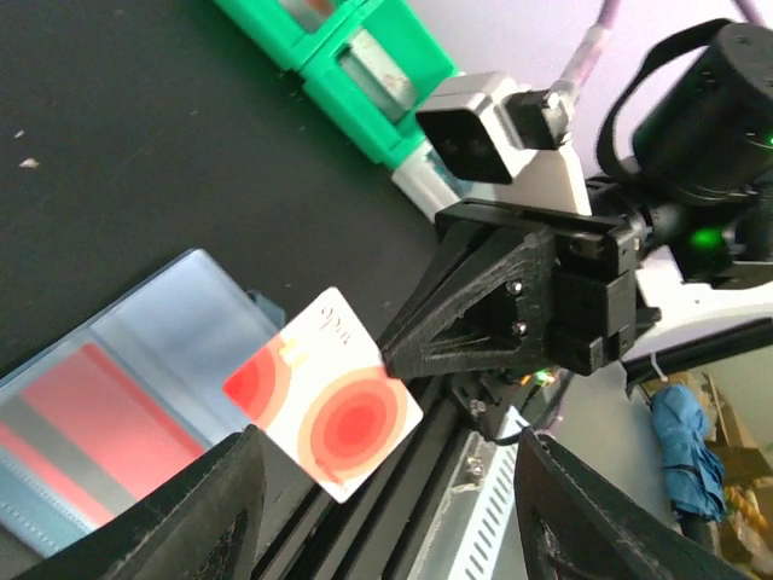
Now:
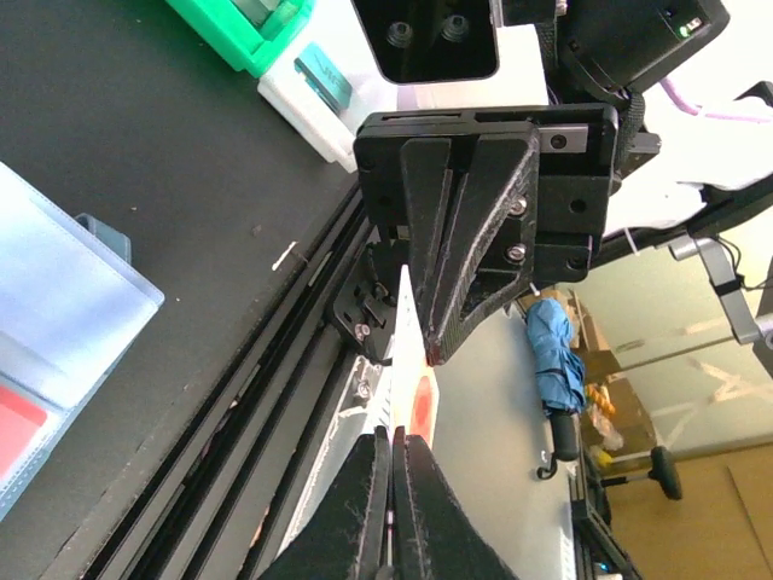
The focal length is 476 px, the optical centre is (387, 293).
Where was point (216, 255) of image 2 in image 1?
hidden
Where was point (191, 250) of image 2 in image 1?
hidden
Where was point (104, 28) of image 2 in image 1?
[277, 137]
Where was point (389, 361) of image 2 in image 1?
[504, 441]
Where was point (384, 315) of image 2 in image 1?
[500, 393]
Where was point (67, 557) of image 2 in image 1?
out of view
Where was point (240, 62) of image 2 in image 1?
[380, 156]
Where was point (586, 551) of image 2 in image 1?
out of view
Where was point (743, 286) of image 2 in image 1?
out of view
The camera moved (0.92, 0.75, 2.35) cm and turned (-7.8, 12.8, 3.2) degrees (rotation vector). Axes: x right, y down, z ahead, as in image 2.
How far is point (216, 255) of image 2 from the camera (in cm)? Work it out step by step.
Match in image 1: hidden, so can't triangulate
Depth by eye ≈ 32.1 cm
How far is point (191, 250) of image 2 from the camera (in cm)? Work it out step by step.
Match in image 1: hidden, so can't triangulate
Depth by eye ≈ 30.6 cm
